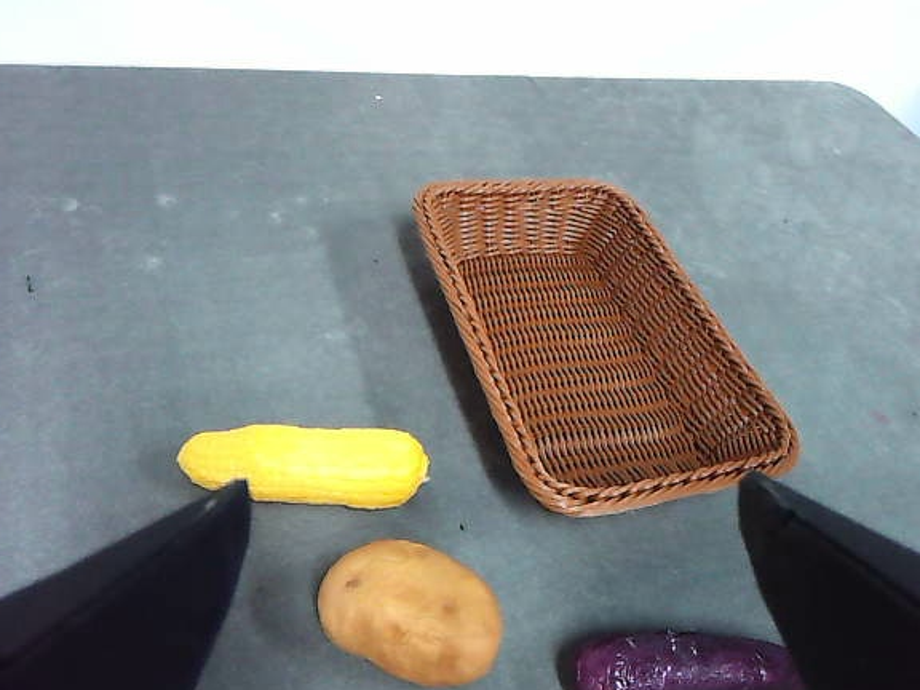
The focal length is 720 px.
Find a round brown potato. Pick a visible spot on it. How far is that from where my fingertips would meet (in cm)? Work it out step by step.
Where the fingertips would meet: pixel (497, 499), depth ≈ 13.3 cm
Round brown potato: pixel (401, 606), depth ≈ 34.2 cm
Ahead = object depth - fingertip depth = 34.2 - 13.3 = 20.9 cm
Right of the fingertips ≈ -4.5 cm
Down from the fingertips ≈ 9.2 cm
Straight-line distance = √(ahead² + right² + down²) = √(20.9² + (-4.5)² + 9.2²) = 23.3 cm
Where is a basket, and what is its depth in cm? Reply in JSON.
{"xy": [625, 398], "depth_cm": 54.0}
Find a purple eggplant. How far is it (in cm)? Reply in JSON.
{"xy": [662, 670], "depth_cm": 37.1}
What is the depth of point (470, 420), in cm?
50.0
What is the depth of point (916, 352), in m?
0.677
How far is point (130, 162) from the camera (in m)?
0.592
